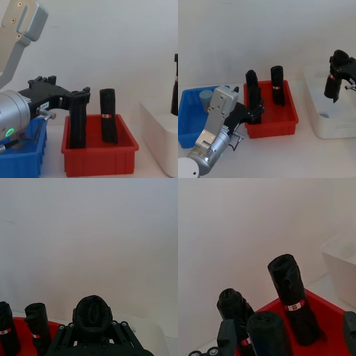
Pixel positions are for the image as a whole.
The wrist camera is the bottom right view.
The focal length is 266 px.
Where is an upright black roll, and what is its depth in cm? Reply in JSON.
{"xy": [268, 346], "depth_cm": 27.0}
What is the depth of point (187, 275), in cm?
48.0
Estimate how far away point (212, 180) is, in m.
0.48
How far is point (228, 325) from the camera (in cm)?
17.2
